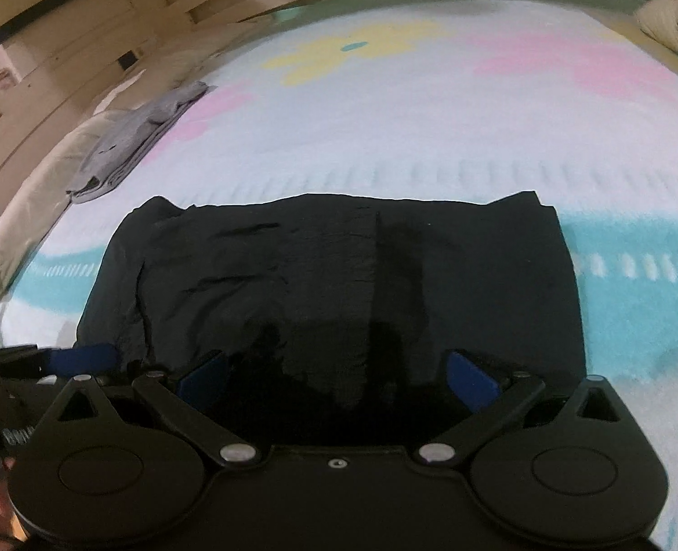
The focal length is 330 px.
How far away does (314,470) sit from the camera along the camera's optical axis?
2.07 inches

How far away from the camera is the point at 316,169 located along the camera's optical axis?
27.4 centimetres

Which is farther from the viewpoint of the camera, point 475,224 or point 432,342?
point 475,224

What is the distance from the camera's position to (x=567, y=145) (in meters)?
0.20

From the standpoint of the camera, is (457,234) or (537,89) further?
(537,89)

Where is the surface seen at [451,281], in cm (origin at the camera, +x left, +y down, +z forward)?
(-5.1, 0.3, 14.7)

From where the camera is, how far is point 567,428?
0.179 feet

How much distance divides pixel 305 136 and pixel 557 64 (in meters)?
0.32

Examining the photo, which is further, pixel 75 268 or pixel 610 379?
pixel 75 268

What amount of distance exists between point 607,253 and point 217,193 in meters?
0.32

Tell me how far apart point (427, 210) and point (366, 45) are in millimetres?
452

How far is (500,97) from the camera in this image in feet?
0.86

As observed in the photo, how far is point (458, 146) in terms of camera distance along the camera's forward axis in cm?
23.6

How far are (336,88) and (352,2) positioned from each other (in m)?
0.70

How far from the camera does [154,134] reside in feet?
1.67

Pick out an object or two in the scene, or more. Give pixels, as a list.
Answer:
- beige pillow (32, 201)

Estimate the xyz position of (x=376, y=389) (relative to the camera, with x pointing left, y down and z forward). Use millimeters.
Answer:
(-15, 45, 129)

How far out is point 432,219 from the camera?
0.17 meters
